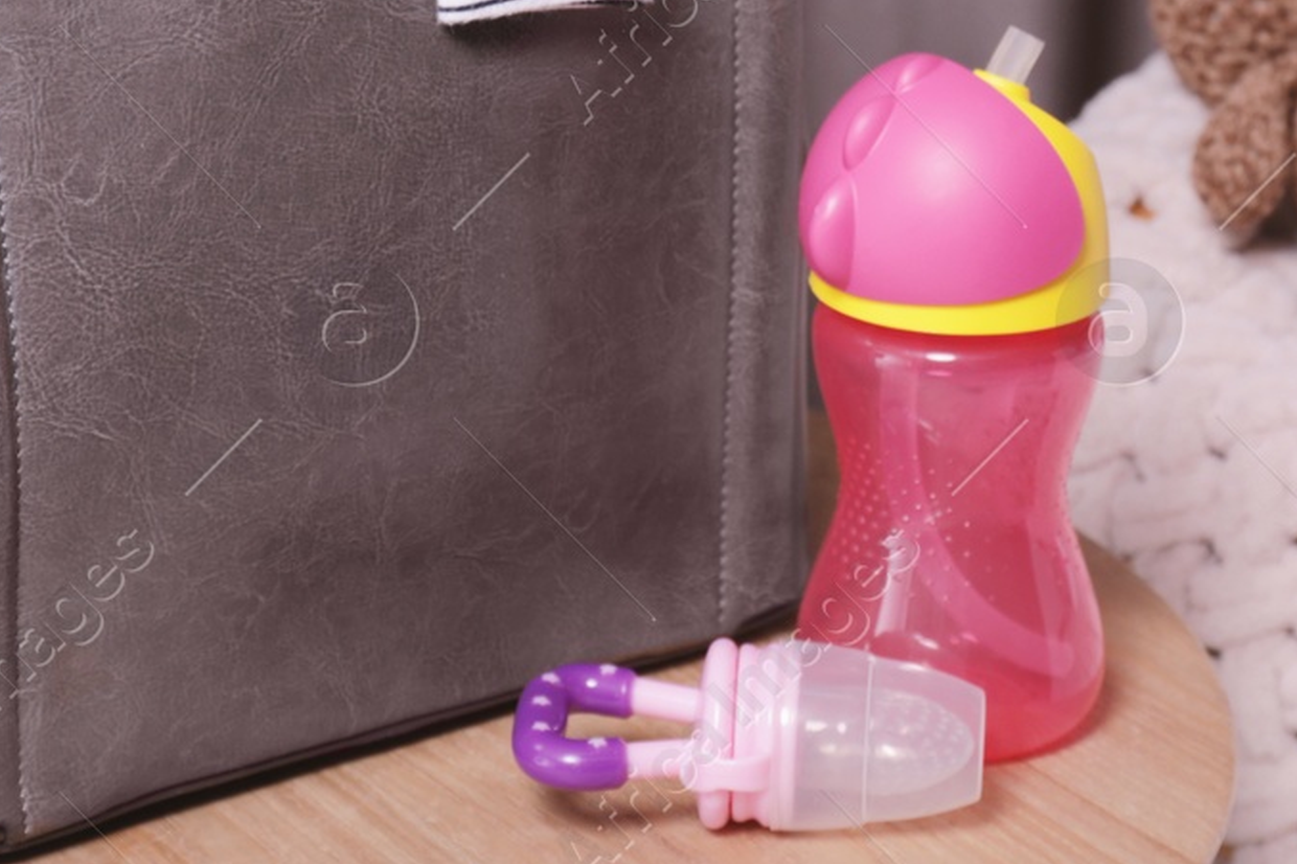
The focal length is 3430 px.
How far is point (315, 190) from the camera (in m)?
0.833
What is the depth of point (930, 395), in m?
0.855
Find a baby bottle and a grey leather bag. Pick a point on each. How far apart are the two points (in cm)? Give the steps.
Baby bottle: at (960, 380), depth ~ 85.1 cm
Grey leather bag: at (94, 204), depth ~ 80.2 cm
Gap in the image plane ~ 21.1 cm
Depth gap = 85.1 - 80.2 = 4.9 cm
Total distance = sqrt(gap in the image plane**2 + depth gap**2) = sqrt(21.1**2 + 4.9**2) = 21.7 cm
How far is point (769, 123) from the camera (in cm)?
91.7
